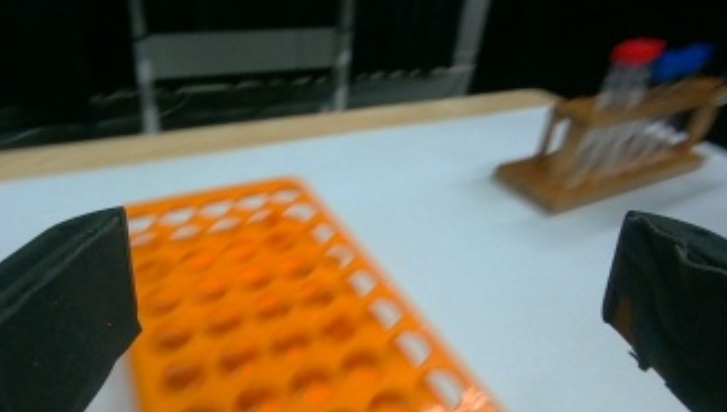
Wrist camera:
* **the orange rack at (298, 317) → the spot at pixel (211, 89) length:** 215.6 centimetres
* **the orange rack at (298, 317) observed depth:** 21.4 centimetres
* **the spot at pixel (205, 282) to the wooden rack at (619, 142) straight line:** 36.8 centimetres
* **camera proximity the spot at pixel (211, 89) vs the wooden rack at (619, 142):** the wooden rack at (619, 142)
* **distance the spot at pixel (355, 410) to the spot at pixel (98, 258):** 13.2 centimetres
* **line length the spot at pixel (393, 94) to the spot at pixel (677, 207):** 208.0 centimetres
* **measured depth of the spot at pixel (205, 282):** 22.8 centimetres
* **the spot at pixel (355, 410) camera depth:** 17.9 centimetres
